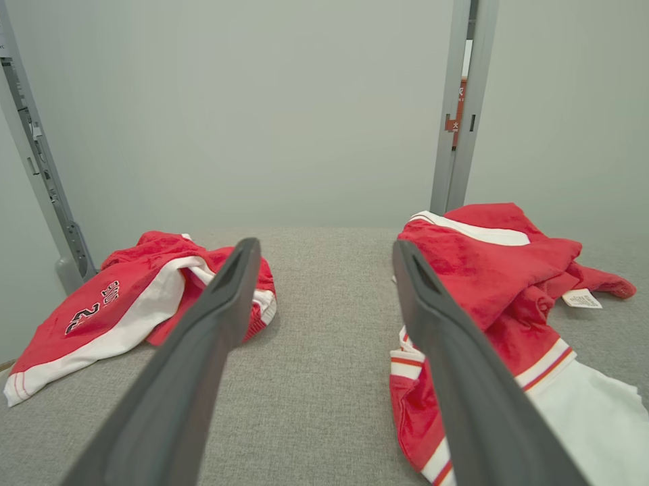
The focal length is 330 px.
At which pixel can you see a small orange-red sign, and how far away, in centimeters? Write can't see it for anything that's not in the picture.
(453,123), 71 centimetres
distance from pixel (633,226) to pixel (593,146)?
Pixel (633,226) and pixel (593,146) are 24 centimetres apart.
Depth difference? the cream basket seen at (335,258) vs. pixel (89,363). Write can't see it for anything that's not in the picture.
can't see it
